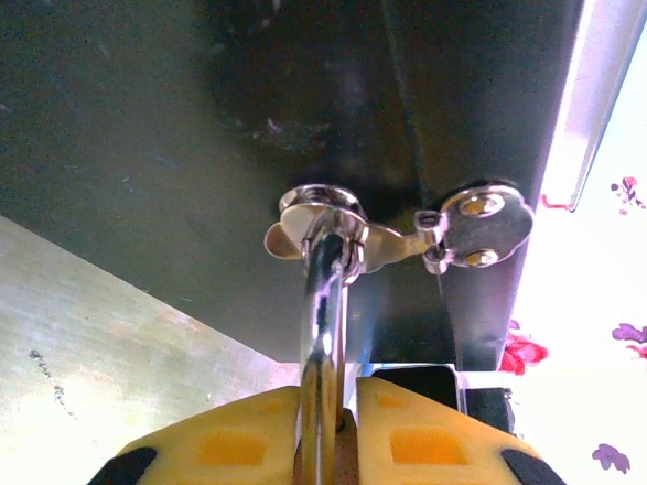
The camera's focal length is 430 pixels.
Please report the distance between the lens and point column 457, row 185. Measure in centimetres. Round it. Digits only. 6
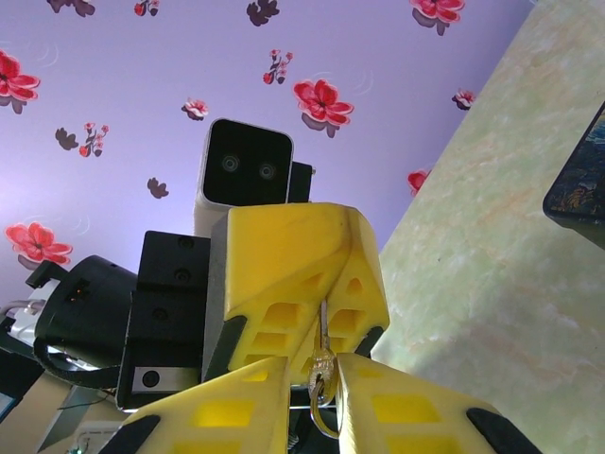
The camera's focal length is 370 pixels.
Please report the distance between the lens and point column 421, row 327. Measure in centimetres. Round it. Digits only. 44
